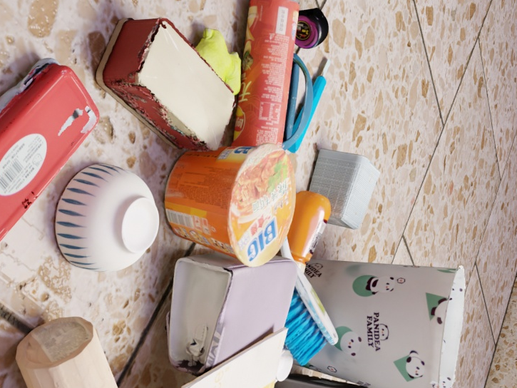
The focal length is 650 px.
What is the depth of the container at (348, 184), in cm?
111.4
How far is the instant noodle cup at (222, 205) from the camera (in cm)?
81.5
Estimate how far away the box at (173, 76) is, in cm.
73.3
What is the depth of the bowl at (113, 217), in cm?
69.2
